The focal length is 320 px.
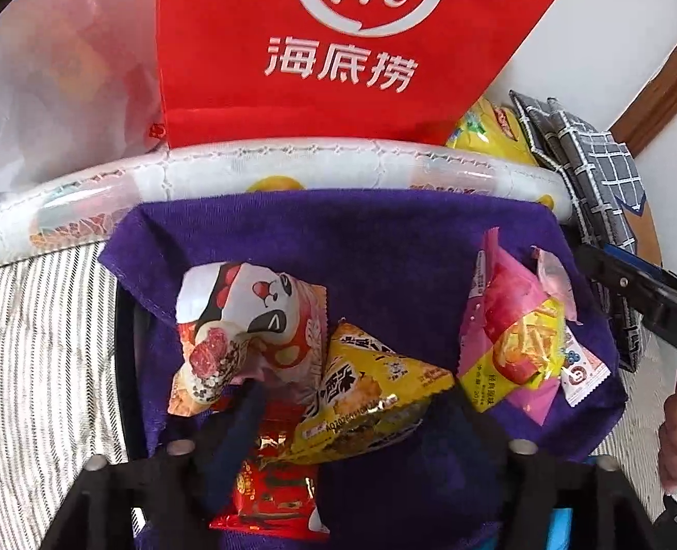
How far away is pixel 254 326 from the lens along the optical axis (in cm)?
10.1

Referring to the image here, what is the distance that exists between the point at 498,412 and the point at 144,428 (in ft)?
0.651

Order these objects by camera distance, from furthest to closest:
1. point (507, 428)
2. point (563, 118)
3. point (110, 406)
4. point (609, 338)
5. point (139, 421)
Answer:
point (563, 118), point (609, 338), point (507, 428), point (110, 406), point (139, 421)

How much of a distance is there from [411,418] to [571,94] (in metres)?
0.514

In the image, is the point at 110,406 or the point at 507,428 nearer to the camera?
the point at 110,406

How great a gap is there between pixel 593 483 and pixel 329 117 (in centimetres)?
23.6

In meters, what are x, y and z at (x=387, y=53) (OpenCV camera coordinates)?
(0.029, -0.141, 0.162)

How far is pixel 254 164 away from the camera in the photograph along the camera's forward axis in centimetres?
16.0

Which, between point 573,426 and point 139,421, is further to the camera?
point 573,426

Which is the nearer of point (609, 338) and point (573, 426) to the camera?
point (573, 426)

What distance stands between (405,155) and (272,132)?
0.305ft

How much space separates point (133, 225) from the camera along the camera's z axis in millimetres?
135

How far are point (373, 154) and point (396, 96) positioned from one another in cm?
5.5

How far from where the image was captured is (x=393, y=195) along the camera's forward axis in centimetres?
19.6

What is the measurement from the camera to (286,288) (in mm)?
114

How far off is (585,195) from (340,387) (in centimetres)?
31.3

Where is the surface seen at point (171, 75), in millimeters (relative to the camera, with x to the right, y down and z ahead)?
(-101, -123, 144)

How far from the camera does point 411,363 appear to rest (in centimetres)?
10.2

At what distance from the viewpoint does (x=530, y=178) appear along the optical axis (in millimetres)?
241

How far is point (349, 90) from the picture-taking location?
0.607 feet

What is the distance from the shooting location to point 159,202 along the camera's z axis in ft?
0.476

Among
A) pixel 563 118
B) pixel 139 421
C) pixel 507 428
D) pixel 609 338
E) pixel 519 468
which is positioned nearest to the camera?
pixel 519 468

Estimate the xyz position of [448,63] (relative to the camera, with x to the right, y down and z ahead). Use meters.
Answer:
(0.072, -0.146, 0.170)
